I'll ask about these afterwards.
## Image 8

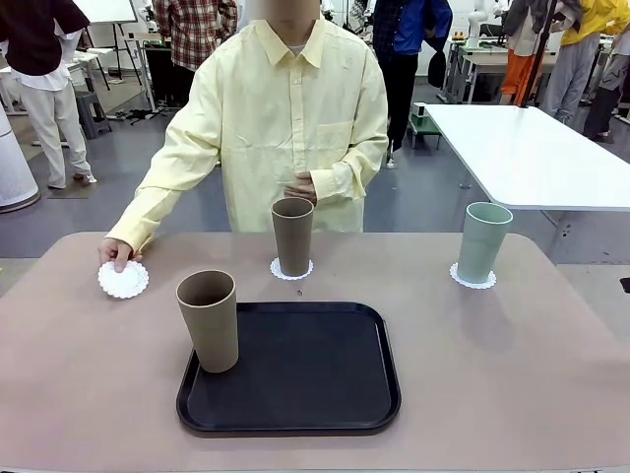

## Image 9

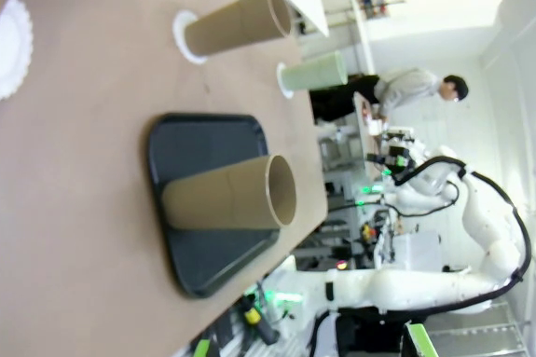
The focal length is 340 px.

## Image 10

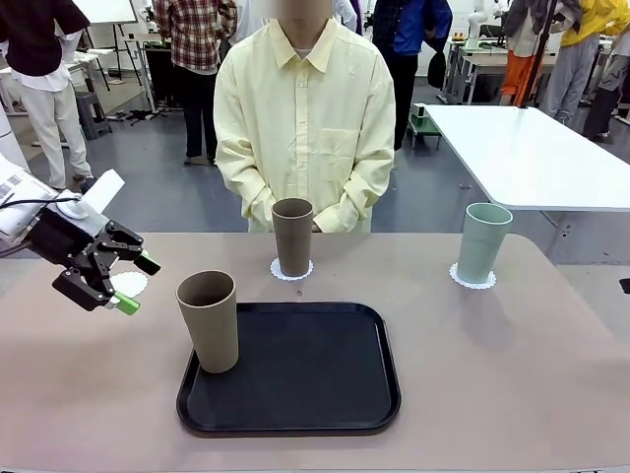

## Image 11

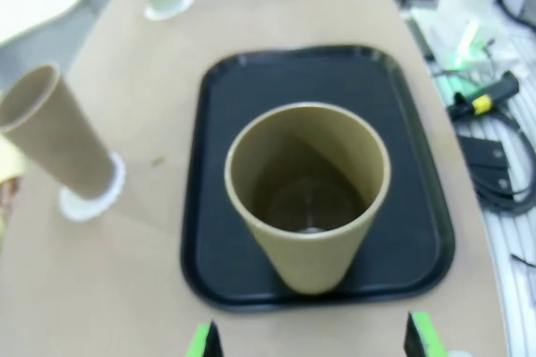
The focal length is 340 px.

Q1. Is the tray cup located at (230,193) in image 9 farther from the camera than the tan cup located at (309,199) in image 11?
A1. yep

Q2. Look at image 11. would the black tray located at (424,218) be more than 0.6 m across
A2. nope

